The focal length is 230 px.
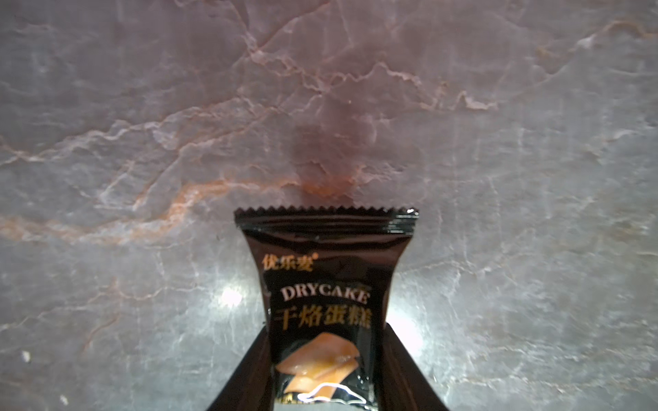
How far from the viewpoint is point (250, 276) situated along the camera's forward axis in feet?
0.349

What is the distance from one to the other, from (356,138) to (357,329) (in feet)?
0.215

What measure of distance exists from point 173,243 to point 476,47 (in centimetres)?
14.4

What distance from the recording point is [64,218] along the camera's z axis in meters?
0.100

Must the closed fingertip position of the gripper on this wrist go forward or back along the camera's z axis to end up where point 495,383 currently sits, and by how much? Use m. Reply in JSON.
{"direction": "forward", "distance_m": 0.026}

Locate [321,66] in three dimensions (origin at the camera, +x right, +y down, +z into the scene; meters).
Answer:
(-0.002, -0.049, 0.087)

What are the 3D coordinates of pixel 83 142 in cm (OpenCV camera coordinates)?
(-9.8, -2.3, 9.3)

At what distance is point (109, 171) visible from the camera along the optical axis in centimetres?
9.5

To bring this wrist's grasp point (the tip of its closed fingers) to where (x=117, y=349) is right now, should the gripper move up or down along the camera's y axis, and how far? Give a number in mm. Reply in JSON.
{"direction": "down", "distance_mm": 17}

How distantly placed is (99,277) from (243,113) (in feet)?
0.322

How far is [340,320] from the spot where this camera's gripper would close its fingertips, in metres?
0.026

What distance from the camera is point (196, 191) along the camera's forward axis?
0.319 feet

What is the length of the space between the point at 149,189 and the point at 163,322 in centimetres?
6.1

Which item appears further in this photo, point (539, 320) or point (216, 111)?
point (539, 320)

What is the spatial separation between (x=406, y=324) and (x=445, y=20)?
0.121m

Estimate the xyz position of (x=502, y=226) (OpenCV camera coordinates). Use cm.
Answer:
(7.8, 0.9, 10.2)

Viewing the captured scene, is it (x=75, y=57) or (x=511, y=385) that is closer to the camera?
(x=75, y=57)

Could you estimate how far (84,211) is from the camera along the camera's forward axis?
0.325 ft

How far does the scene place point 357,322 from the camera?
75 millimetres

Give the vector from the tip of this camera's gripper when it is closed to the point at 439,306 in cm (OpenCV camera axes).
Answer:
(5.4, -0.4, 1.5)

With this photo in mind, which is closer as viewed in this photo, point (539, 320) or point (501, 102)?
point (501, 102)

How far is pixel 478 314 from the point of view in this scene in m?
0.112

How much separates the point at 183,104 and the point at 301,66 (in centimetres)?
4.8

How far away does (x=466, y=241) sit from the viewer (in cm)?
10.3

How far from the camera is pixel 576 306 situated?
4.38 inches
